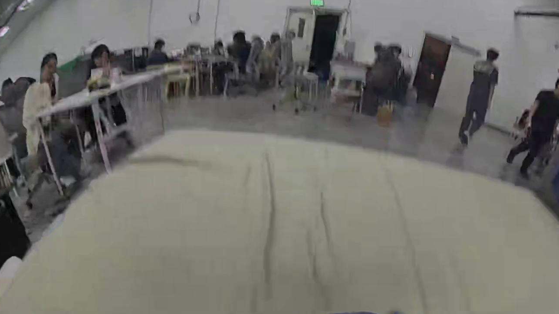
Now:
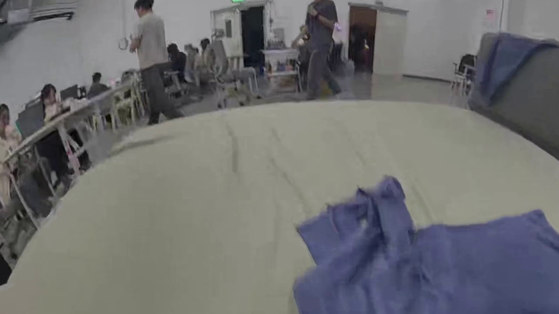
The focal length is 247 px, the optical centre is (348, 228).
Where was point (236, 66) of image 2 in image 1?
[300, 73]
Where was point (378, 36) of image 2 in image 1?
[447, 71]
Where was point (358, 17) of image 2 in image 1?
[432, 46]
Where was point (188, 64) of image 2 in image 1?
[252, 56]
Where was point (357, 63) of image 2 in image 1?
[420, 94]
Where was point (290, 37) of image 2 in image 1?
[359, 56]
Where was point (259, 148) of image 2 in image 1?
[298, 229]
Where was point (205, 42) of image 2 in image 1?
[275, 37]
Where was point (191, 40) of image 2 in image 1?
[260, 31]
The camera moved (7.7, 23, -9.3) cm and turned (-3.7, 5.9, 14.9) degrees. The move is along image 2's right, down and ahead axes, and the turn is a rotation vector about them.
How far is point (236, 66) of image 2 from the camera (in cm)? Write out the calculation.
Match in image 1: (300, 73)
Lens distortion: too large to triangulate
Estimated depth ~ 288.0 cm
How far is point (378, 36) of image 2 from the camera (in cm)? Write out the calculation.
Match in image 1: (447, 71)
Lens distortion: too large to triangulate
Estimated depth ~ 543.1 cm
